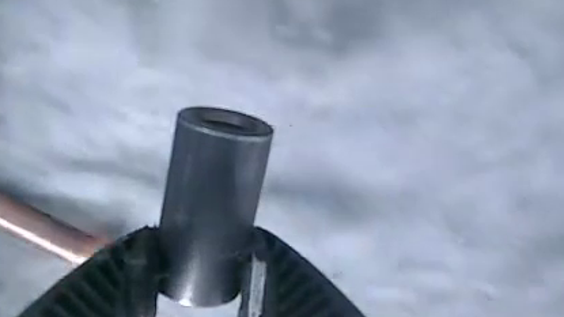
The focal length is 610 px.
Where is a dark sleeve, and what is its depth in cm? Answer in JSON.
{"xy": [214, 181], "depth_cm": 10.9}
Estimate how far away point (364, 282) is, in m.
0.196
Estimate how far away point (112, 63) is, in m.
0.180
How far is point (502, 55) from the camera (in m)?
0.157
